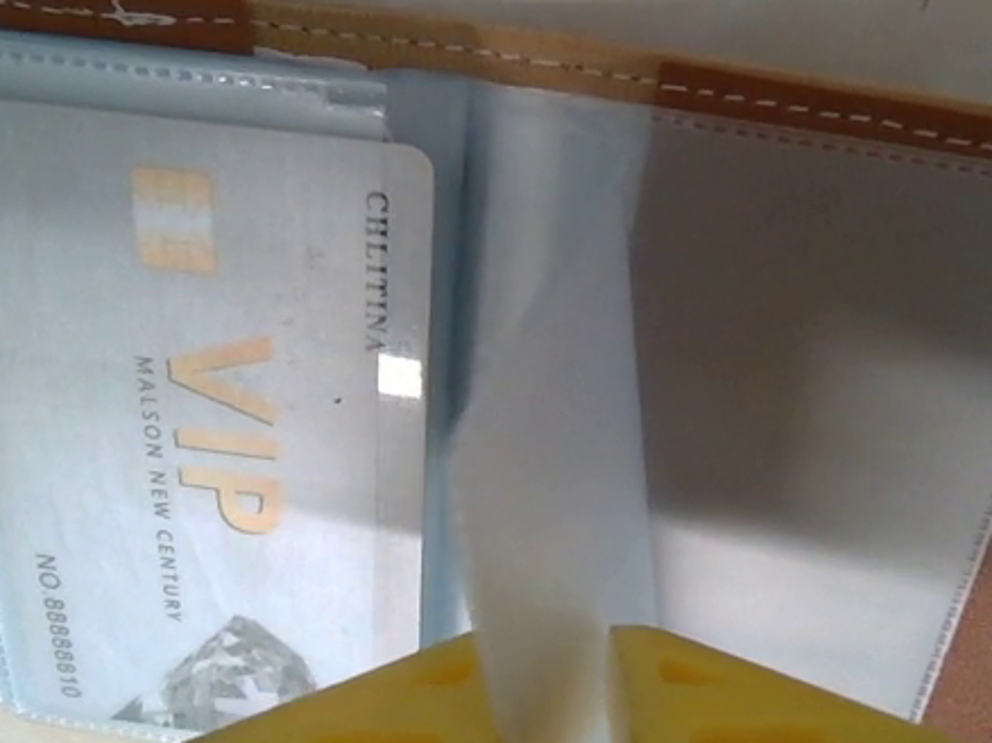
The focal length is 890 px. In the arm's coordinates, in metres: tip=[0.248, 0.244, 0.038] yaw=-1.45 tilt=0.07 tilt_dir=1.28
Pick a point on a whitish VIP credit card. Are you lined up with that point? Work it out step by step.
Whitish VIP credit card: pixel (177, 436)
Where the gripper would land: (568, 668)
Offset right in the image ≈ -0.052 m
Offset up in the image ≈ 0.012 m
Image right, in the arm's axes = (cos(yaw), sin(yaw)) = (cos(-1.45), sin(-1.45)) = (0.121, -0.993)
Image up, in the arm's axes = (-sin(yaw), cos(yaw)) = (0.993, 0.121)
Move = offset right × image right + offset up × image up = -0.052 × (0.121, -0.993) + 0.012 × (0.993, 0.121) = (0.006, 0.053) m
New position = tip + move = (0.248, 0.244) + (0.006, 0.053) = (0.254, 0.297) m
Length of the move = √(0.006² + 0.053²) = 0.053 m
Lined up (within 0.02 m)? 0.053 ≥ 0.02, so no
